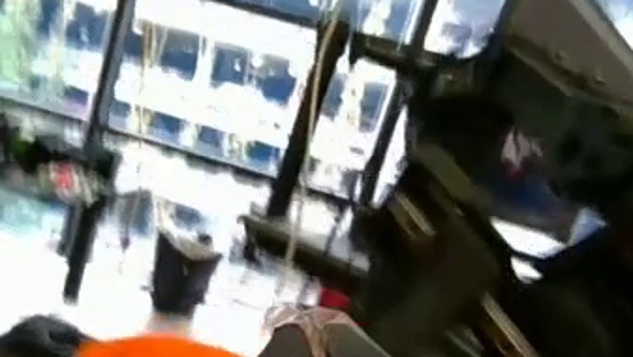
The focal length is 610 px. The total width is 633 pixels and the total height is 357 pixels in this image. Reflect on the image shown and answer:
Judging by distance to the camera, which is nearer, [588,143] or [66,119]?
[588,143]

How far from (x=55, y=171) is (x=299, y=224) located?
1.22m

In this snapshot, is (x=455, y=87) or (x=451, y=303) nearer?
(x=451, y=303)

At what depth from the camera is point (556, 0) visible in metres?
0.91

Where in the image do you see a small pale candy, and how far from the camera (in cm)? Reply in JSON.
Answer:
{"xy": [314, 329], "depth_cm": 9.8}

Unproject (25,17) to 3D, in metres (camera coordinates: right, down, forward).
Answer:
(-1.690, -0.935, 3.436)

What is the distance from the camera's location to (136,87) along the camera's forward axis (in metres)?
3.50

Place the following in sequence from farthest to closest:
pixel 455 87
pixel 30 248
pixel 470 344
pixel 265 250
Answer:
pixel 30 248 > pixel 265 250 > pixel 455 87 > pixel 470 344

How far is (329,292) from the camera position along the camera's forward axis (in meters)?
1.01

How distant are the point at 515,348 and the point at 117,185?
2158mm

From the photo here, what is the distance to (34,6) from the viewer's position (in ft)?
11.25

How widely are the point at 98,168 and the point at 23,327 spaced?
1590 mm

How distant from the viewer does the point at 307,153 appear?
1161mm

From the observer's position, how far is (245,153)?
349.4 centimetres

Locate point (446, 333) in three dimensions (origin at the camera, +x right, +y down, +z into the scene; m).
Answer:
(0.048, 0.059, 0.232)

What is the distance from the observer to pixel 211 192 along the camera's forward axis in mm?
3509

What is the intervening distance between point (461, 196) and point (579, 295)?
0.06 meters

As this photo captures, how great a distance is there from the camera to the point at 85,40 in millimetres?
3462
